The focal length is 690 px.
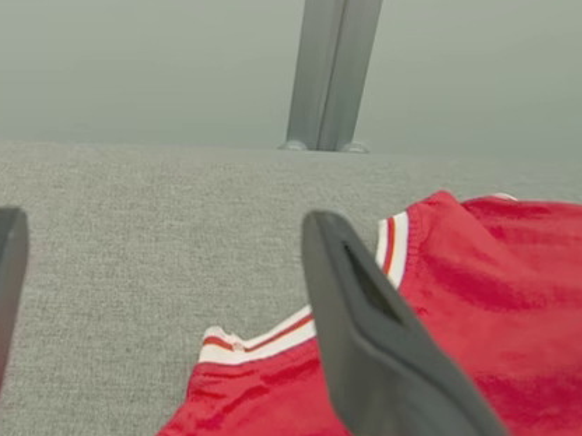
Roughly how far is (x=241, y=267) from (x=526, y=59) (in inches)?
22.07

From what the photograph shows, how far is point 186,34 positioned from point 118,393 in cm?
51.9

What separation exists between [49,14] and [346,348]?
2.184 ft

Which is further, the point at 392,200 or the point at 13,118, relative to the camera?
the point at 13,118

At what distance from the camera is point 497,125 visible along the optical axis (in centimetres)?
81.8

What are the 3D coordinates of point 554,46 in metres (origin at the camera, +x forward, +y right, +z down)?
(0.780, 0.270, -0.181)

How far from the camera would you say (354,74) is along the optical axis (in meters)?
0.758

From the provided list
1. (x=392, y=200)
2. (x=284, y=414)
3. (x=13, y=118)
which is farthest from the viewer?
(x=13, y=118)

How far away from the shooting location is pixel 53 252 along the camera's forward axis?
0.317m

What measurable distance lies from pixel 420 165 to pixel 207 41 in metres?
0.325

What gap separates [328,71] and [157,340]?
525 mm

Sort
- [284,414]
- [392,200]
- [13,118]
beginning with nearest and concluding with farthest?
[284,414] < [392,200] < [13,118]

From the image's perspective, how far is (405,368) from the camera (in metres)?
0.082

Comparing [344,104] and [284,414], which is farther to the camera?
[344,104]

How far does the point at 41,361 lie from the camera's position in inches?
10.15

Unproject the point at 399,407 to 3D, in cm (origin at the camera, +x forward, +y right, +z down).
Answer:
(7.9, 1.1, 2.1)

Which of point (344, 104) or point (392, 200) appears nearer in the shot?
point (392, 200)

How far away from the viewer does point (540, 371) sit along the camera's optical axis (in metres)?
0.258

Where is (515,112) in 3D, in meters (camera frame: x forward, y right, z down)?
(0.814, 0.240, -0.117)

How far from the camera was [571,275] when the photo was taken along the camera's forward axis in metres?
0.315

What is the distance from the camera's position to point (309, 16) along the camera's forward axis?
716 mm

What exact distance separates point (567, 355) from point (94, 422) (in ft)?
0.548

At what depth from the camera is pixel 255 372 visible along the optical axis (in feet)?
0.852
